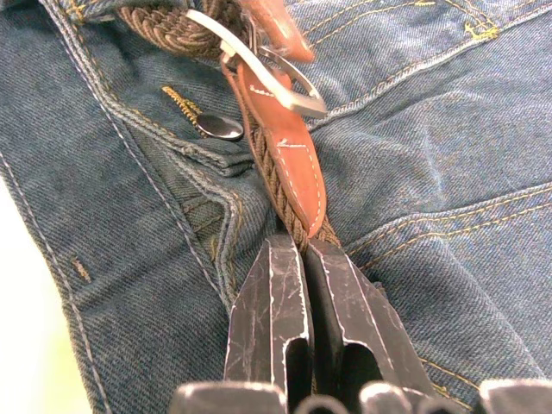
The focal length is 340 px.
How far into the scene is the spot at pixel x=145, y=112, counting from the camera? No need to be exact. 12 cm
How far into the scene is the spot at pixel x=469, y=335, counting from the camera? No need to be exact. 10 cm
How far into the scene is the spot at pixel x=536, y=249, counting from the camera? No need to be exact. 12 cm
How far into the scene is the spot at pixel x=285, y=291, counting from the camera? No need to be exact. 7 cm
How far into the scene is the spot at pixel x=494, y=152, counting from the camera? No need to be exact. 14 cm
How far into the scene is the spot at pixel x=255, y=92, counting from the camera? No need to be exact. 10 cm
